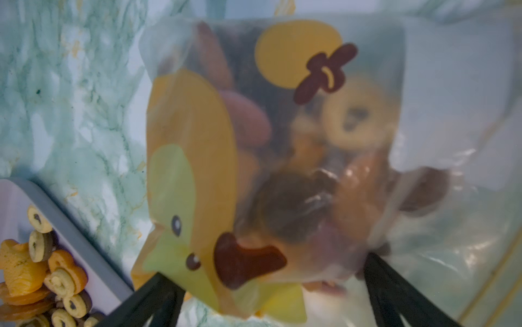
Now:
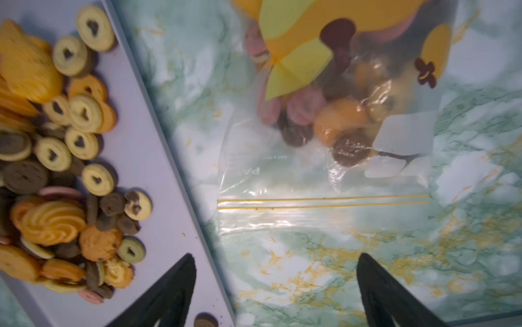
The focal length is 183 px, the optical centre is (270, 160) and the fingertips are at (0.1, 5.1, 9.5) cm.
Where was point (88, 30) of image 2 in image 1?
[36, 222]
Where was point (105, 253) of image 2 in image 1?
out of view
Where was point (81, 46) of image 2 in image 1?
[38, 235]
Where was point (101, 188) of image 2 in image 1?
out of view
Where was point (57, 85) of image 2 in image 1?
[38, 272]
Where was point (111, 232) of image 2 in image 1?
out of view
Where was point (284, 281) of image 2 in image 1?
out of view
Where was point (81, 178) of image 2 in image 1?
out of view
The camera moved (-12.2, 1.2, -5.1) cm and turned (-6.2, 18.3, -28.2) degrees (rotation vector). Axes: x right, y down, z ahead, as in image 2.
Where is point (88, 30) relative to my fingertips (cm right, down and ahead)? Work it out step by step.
Match in image 1: (36, 222)
Lens distortion: small
With the camera's turn undone = (36, 222) rotated by (6.2, -18.3, 28.2) degrees = (-243, 5)
Disparity in x = -243 - 88 = -331 px
Pixels from centre = -243 - 270 = -513 px
Depth = (focal length × move right - pixels from centre × move ahead) / disparity = (183 × (-12.2) - (-513) × (-5.1)) / (-331) = (-2232.6 - 2616.3) / (-331) = -4848.9 / (-331) = 14.6 cm
Right of the camera ≈ -14.7 cm
Down from the camera ≈ -9.6 cm
Offset = (right, down, depth) - fingertips = (-14.7, -9.6, 14.6) - (0.1, 5.1, 9.5) = (-14.8, -14.7, 5.1) cm
If I closed now, would that point be between the fingertips? no
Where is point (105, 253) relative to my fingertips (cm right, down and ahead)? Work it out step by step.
Match in image 1: out of view, so can't triangulate
Estimated depth ≈ 18.8 cm
Right of the camera ≈ -17.2 cm
Down from the camera ≈ 9.0 cm
Offset = (right, down, depth) - fingertips = (-17.2, 9.0, 18.8) - (0.1, 5.1, 9.5) = (-17.3, 3.9, 9.3) cm
If I closed now, would that point be between the fingertips? no
